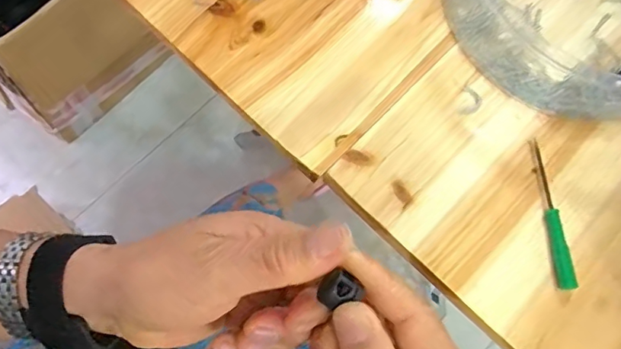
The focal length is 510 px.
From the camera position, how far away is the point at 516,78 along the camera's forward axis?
1.165 ft

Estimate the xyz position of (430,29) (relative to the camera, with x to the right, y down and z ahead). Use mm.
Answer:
(84, -102, 374)

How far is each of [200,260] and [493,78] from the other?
0.252 metres

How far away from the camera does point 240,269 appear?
8.06 inches

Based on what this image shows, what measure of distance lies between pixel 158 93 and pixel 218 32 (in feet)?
2.837

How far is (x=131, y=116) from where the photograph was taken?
45.78 inches

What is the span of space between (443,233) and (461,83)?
10.7 centimetres

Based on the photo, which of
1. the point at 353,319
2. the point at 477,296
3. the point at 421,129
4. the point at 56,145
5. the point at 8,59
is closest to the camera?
the point at 353,319

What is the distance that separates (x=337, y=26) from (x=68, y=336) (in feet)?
0.865

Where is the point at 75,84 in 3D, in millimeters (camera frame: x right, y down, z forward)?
(-442, -168, 927)

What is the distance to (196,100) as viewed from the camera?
115.5 cm

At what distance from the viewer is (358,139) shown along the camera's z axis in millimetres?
339

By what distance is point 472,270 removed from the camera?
31.8 centimetres

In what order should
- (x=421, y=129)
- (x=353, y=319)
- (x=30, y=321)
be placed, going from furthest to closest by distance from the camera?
(x=421, y=129) > (x=30, y=321) > (x=353, y=319)

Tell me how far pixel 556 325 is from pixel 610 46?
0.661 ft

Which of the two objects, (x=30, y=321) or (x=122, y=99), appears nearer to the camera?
(x=30, y=321)

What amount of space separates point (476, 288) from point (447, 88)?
13.4cm

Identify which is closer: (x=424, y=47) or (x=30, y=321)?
(x=30, y=321)

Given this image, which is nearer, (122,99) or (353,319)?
(353,319)

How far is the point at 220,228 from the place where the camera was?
222mm

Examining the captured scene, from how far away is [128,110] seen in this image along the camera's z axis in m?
1.163

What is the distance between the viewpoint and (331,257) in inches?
7.96

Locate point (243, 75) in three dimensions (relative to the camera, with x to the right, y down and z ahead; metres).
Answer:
(-0.046, -0.066, 0.344)
